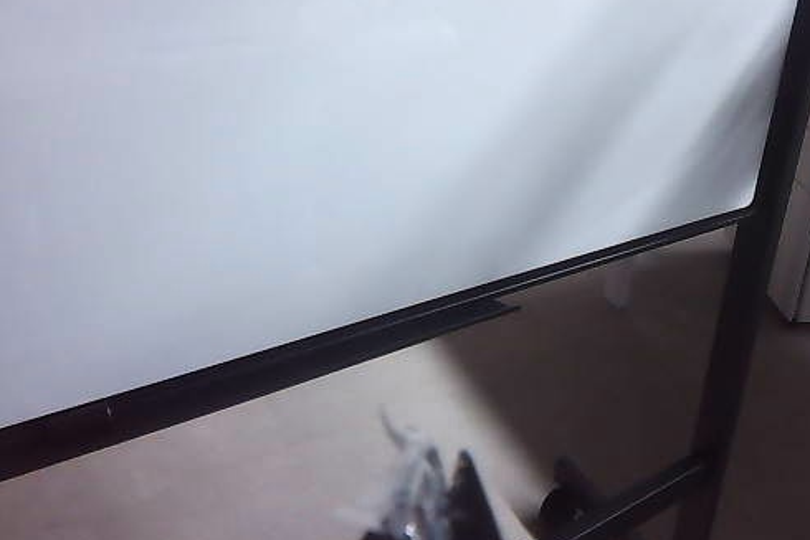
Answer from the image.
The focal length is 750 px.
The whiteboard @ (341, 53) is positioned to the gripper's left.
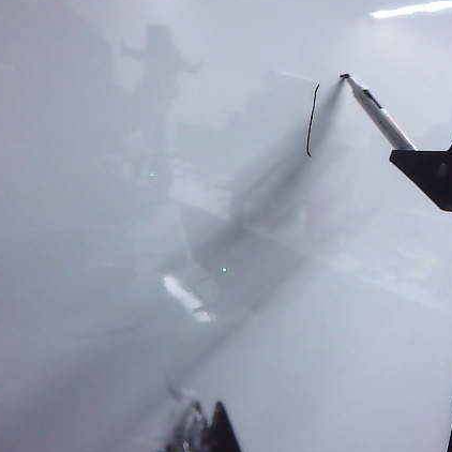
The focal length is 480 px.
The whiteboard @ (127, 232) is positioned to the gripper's left.
